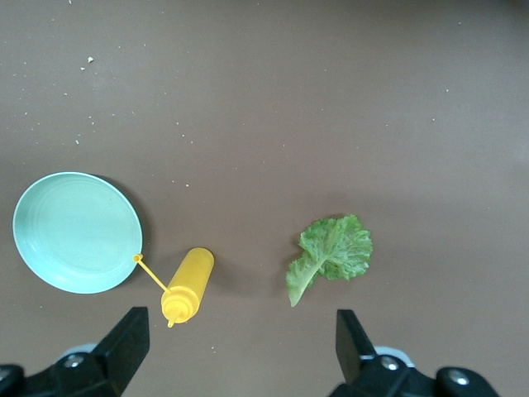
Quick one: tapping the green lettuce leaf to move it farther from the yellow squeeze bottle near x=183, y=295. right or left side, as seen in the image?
Left.

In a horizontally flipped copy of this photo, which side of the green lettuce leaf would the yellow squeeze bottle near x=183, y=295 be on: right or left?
Right.

